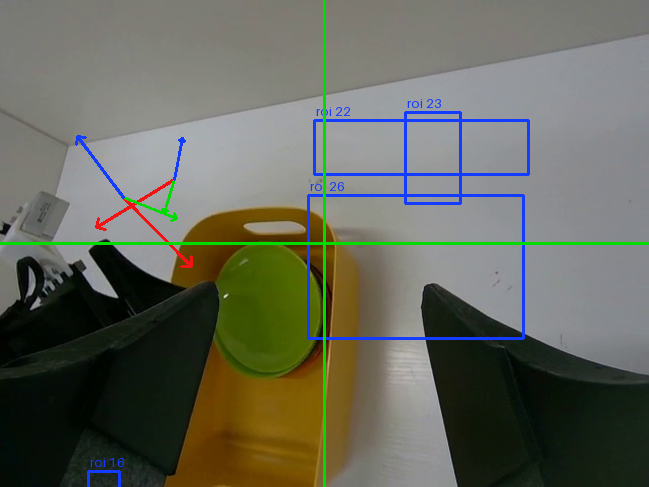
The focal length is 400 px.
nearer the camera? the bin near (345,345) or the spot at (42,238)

The spot at (42,238).

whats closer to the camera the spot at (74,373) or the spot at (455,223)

The spot at (74,373) is nearer the lens.

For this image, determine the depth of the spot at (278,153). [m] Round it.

0.61 m or so.

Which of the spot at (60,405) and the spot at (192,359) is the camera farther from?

I'd go with the spot at (192,359).

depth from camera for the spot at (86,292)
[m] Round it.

It's roughly 0.32 m from the lens.

